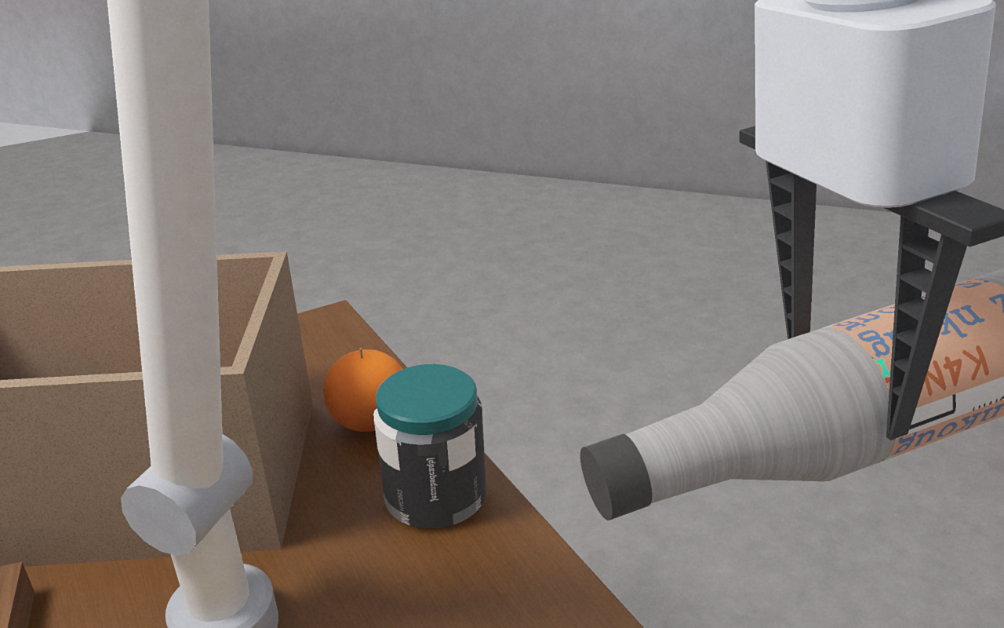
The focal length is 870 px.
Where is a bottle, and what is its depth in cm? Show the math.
Location: (812, 408)
Edges: (783, 341), (829, 481)
Size in pixels = √((829 − 783)² + (481 − 341)²) = 147 px
Real size ≈ 5.9 cm
Depth = focal length × real size / size in pixels = 870 × 5.9 / 147 = 34.9 cm
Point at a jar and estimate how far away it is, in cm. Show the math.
Location: (431, 445)
Edges: (425, 364), (434, 528)
Size in pixels = √((434 − 425)² + (528 − 364)²) = 164 px
Real size ≈ 13.3 cm
Depth = focal length × real size / size in pixels = 870 × 13.3 / 164 = 70.6 cm
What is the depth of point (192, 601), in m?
0.59
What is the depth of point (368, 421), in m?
0.80
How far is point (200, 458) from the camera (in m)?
0.53
